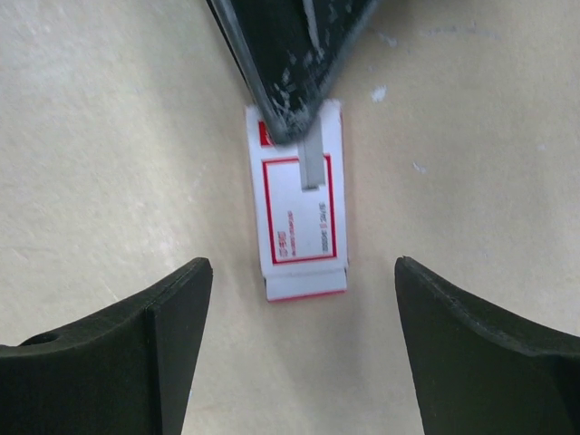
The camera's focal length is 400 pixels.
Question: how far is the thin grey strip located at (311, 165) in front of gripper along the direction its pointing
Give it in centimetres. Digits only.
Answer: 3.3

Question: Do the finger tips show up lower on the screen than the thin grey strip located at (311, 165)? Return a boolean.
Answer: true

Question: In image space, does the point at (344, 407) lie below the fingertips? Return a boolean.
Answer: true

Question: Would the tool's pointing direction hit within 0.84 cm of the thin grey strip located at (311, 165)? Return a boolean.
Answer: false

